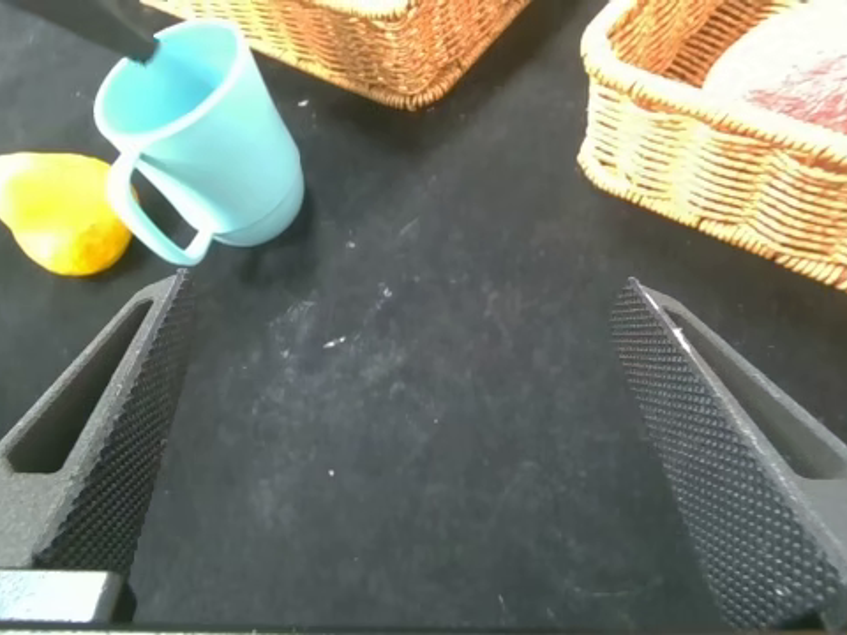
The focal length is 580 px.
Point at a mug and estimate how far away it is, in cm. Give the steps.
Location: (198, 149)
Edge pixels: (107, 187), (274, 107)
Size in the image = √((274 − 107)² + (187 − 107)²) = 185 px
True size ≈ 8.9 cm
Depth = focal length × true size / size in the image = 580 × 8.9 / 185 = 27.9 cm
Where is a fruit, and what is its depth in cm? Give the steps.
Location: (41, 187)
Edge pixels: (53, 154), (53, 272)
Size in the image = 272 − 154 = 118 px
True size ≈ 6.8 cm
Depth = focal length × true size / size in the image = 580 × 6.8 / 118 = 33.4 cm
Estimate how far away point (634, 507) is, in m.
0.212
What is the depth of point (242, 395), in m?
0.287
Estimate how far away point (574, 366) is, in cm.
24.3
